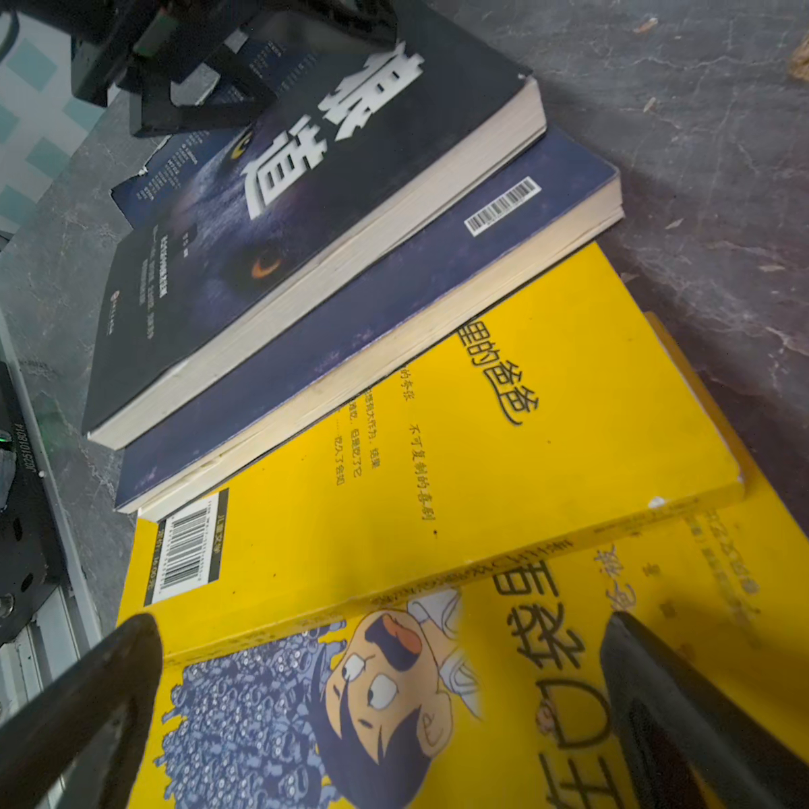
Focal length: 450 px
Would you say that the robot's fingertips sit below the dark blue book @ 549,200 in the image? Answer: Yes.
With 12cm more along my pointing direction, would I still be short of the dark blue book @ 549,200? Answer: No.
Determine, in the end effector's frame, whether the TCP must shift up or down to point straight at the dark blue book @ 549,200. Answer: Up.
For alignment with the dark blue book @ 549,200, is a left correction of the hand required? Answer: No.
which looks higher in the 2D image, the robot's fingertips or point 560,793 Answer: The robot's fingertips.
